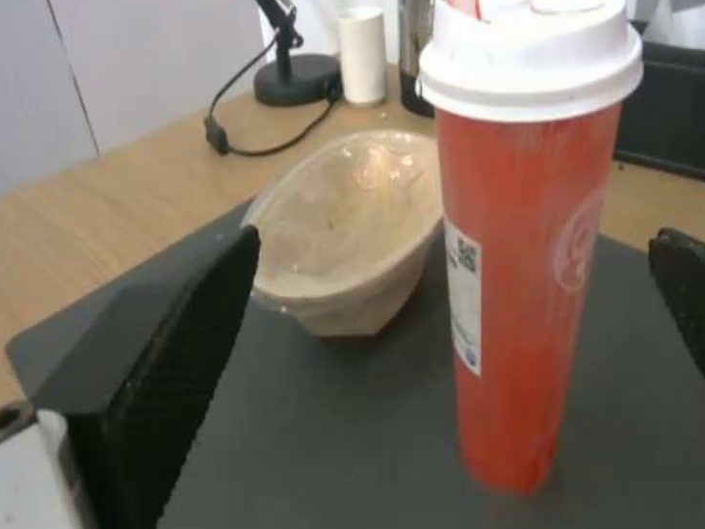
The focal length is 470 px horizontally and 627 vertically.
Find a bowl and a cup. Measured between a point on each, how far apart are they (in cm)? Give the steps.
Bowl: pixel (351, 224), depth: about 42.5 cm
Cup: pixel (363, 55), depth: about 67.4 cm
Offset in the image plane: about 18.9 cm
Depth offset = 67.4 - 42.5 = 24.9 cm
Straight-line distance = sqrt(offset in the image plane^2 + depth offset^2) = sqrt(18.9^2 + 24.9^2) = 31.3 cm
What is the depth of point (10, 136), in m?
0.932
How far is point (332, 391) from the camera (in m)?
0.324
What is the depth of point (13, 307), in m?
0.413
